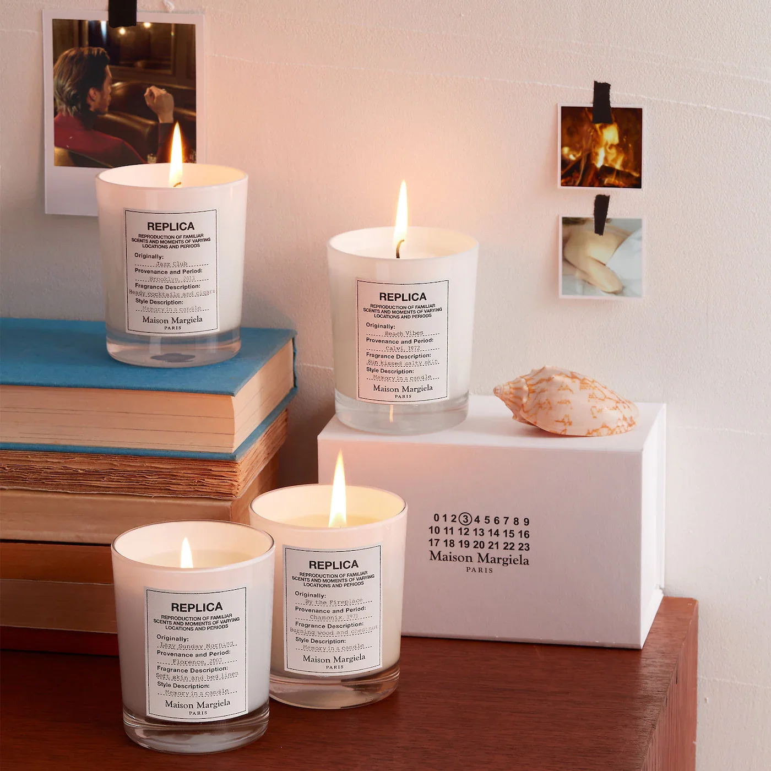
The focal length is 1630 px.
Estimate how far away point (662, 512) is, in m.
0.897
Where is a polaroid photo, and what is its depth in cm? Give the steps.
Pixel: (117, 98)
Endpoints: (46, 212), (174, 13)
Size in the image = sqrt((174 - 46)^2 + (212 - 13)^2) = 237 px
Physical size ≈ 13.2 cm
Distance = focal length * physical size / size in the image = 1630 * 13.2 / 237 = 90.8 cm
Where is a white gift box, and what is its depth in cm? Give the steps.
Pixel: (522, 526)
Endpoints: (318, 470), (661, 563)
Size in the image = sqrt((661 - 318)^2 + (563 - 470)^2) = 355 px
Physical size ≈ 18.2 cm
Distance = focal length * physical size / size in the image = 1630 * 18.2 / 355 = 83.6 cm
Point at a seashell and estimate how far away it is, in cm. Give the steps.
Pixel: (566, 404)
Endpoints: (494, 389), (636, 418)
Size in the image = sqrt((636 - 494)^2 + (418 - 389)^2) = 145 px
Physical size ≈ 7.4 cm
Distance = focal length * physical size / size in the image = 1630 * 7.4 / 145 = 83.2 cm
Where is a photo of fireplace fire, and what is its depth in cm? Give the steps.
Pixel: (601, 148)
Endpoints: (560, 142), (641, 156)
Size in the image = sqrt((641 - 560)^2 + (156 - 142)^2) = 82 px
Physical size ≈ 4.4 cm
Distance = focal length * physical size / size in the image = 1630 * 4.4 / 82 = 87.5 cm
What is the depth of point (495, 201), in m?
0.888
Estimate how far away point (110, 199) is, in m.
0.818
